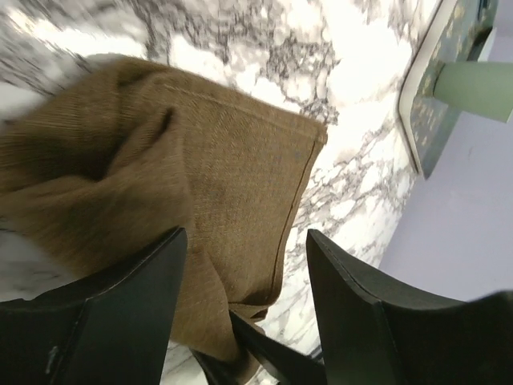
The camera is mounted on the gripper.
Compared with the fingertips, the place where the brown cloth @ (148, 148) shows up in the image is higher.
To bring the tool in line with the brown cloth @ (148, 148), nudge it left.
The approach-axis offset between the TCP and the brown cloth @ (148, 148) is 0.6 inches.
